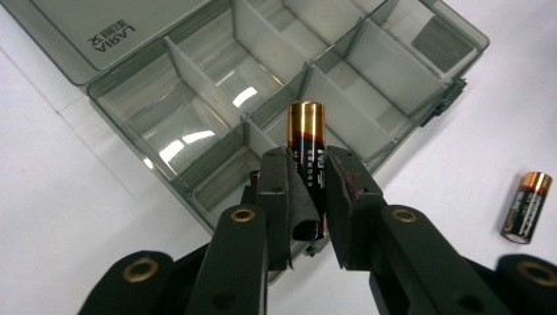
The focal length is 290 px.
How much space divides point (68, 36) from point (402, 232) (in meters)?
0.256

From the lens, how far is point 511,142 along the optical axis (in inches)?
14.91

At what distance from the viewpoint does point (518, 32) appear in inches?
16.96

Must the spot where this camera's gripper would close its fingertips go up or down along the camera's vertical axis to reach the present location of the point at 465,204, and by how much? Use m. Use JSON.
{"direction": "down", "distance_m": 0.044}

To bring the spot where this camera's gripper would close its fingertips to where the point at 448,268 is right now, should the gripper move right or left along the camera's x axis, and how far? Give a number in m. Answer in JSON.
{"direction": "right", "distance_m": 0.023}

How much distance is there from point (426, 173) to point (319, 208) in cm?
25.3

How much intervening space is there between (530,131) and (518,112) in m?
0.031

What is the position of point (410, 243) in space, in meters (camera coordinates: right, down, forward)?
(0.028, 0.019, 0.061)

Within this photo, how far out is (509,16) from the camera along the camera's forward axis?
0.437 metres

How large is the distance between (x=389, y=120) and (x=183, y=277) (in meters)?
0.310

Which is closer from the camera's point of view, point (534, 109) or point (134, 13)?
point (134, 13)

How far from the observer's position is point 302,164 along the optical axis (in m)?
0.117

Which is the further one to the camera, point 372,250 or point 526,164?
point 526,164

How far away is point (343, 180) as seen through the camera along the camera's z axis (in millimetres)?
87

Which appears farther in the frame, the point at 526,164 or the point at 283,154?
the point at 526,164

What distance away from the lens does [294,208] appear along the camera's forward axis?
0.291 ft

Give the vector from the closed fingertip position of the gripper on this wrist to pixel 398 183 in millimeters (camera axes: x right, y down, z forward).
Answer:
(111, 18, 172)

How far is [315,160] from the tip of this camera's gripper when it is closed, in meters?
0.010

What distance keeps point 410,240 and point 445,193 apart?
29.2 centimetres

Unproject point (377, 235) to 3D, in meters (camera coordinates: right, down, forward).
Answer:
(0.025, 0.020, 0.073)

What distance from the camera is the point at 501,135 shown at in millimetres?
382

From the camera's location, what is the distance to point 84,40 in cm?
21.3

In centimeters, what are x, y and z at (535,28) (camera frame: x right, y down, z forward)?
(39.3, -19.9, 43.5)

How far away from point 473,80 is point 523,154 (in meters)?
0.118

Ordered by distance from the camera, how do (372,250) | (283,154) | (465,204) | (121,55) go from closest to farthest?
1. (372,250)
2. (283,154)
3. (121,55)
4. (465,204)

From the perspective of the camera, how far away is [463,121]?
0.381 meters

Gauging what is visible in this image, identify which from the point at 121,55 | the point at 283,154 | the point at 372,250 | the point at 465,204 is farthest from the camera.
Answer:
the point at 465,204
